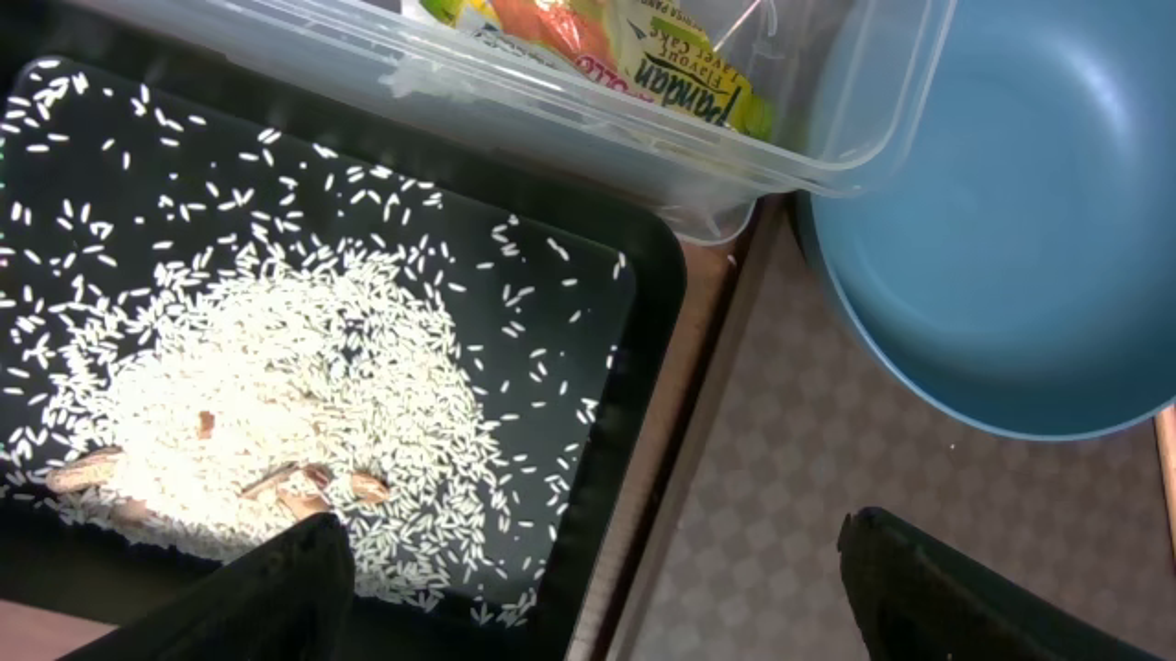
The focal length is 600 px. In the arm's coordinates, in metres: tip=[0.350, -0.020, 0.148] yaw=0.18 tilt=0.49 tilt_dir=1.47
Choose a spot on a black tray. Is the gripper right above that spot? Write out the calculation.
Black tray: at (70, 570)
Where the gripper would land: (534, 418)
Offset right in the image ≈ -0.168 m
Offset up in the image ≈ -0.054 m
Image right, in the arm's axes = (cos(yaw), sin(yaw)) = (cos(0.18), sin(0.18)) = (0.984, 0.179)
Image up, in the arm's axes = (-sin(yaw), cos(yaw)) = (-0.179, 0.984)
Move = offset right × image right + offset up × image up = -0.168 × (0.984, 0.179) + (-0.054) × (-0.179, 0.984) = (-0.156, -0.083) m
Target = tip + move = (0.350, -0.020) + (-0.156, -0.083) = (0.194, -0.103) m
Distance to move = √((-0.156)² + (-0.083)²) = 0.177 m
Lined up (within 0.02 m)? 0.177 ≥ 0.02, so no
